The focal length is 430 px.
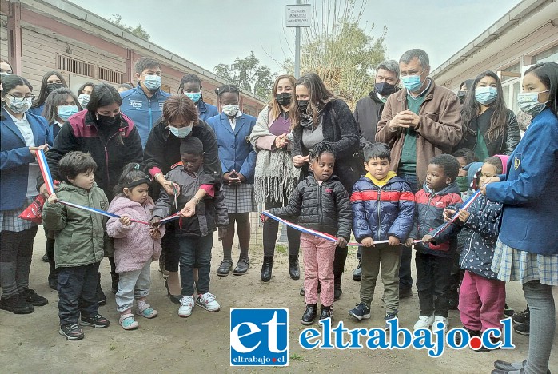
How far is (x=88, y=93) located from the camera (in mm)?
4516

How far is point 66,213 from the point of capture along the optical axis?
9.79 feet

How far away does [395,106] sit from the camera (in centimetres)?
352

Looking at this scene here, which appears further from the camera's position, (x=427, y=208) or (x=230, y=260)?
(x=230, y=260)

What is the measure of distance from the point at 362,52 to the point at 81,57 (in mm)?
5476

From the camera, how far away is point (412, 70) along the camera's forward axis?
10.9ft

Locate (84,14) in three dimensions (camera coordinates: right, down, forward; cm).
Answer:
(-319, -283, 700)

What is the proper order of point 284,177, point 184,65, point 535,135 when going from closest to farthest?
point 535,135
point 284,177
point 184,65

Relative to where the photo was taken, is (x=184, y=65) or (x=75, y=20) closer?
(x=75, y=20)

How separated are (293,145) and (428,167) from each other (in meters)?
1.20

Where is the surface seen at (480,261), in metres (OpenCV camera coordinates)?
(1.36, 0.51, 2.89)

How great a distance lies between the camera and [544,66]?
2.27m

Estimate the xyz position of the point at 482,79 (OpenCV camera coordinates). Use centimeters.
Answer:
(170, -90, 356)

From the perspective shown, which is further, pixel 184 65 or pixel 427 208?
pixel 184 65

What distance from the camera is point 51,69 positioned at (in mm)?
7711

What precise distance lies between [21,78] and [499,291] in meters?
3.59

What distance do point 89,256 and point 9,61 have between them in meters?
5.13

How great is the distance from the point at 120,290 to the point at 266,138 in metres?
1.89

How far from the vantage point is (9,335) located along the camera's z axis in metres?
2.99

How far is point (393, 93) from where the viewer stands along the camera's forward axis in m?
3.96

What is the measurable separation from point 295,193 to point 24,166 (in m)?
1.96

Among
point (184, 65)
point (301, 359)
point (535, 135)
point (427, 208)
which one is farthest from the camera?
point (184, 65)

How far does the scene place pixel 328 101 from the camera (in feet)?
11.8
